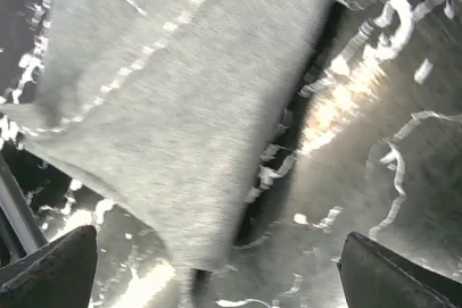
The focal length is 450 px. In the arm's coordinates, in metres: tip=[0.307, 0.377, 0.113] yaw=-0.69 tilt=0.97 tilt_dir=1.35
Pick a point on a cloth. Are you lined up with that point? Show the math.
Cloth: at (189, 10)
Where the gripper would land, going straight down: (324, 209)
Gap right in the image ≈ -0.069 m
Gap up in the image ≈ 0.110 m
Image right, in the arm's axes = (cos(yaw), sin(yaw)) = (cos(-0.69), sin(-0.69)) = (0.771, -0.637)
Image up, in the arm's axes = (-sin(yaw), cos(yaw)) = (0.637, 0.771)
Move = gap right * image right + gap up * image up = -0.069 * (0.771, -0.637) + 0.110 * (0.637, 0.771) = (0.017, 0.129) m
Target = tip + move = (0.307, 0.377) + (0.017, 0.129) = (0.324, 0.506) m
Distance to move = sqrt(0.017^2 + 0.129^2) = 0.130 m
Lined up (within 0.02 m)? 0.130 >= 0.02, so no
